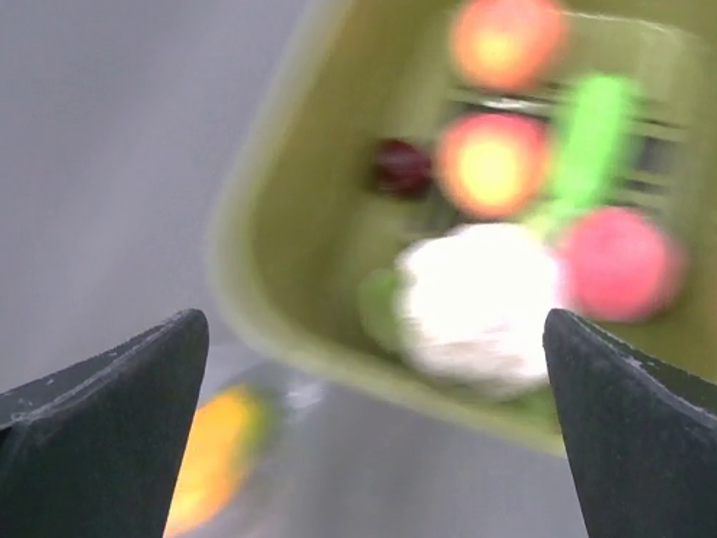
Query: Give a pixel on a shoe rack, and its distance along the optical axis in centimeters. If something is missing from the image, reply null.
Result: null
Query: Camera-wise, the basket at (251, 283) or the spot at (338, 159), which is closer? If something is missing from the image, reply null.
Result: The basket at (251, 283)
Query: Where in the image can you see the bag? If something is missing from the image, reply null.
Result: null
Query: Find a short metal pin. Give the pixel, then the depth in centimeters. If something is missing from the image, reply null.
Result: null
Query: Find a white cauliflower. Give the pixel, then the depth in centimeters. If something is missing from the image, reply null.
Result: (478, 303), 35 centimeters
